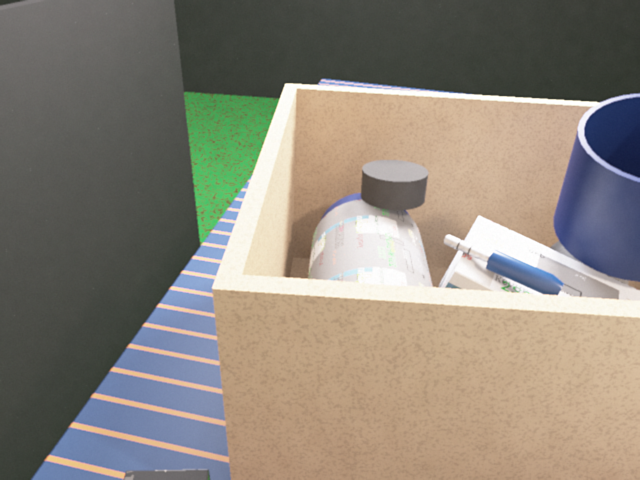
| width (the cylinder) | 4.6 centimeters |
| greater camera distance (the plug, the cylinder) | The cylinder |
